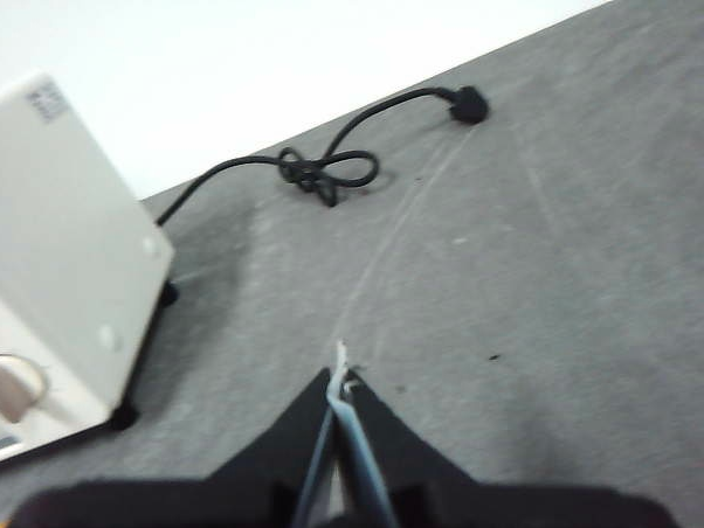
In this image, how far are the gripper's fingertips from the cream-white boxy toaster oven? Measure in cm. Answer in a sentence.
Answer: That's about 25.7 cm.
